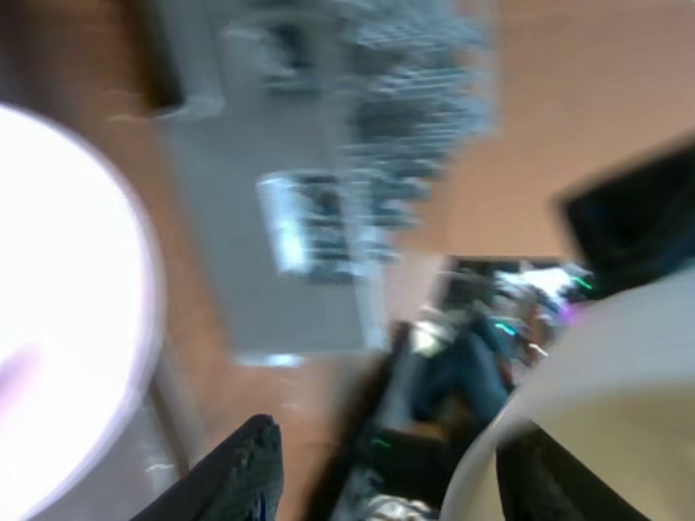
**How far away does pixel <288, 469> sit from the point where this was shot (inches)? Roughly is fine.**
16 inches.

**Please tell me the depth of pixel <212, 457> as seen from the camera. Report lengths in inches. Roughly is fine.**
3 inches.

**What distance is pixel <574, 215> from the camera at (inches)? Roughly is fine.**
6 inches.

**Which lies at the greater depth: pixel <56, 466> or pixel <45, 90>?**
Pixel <45, 90>.

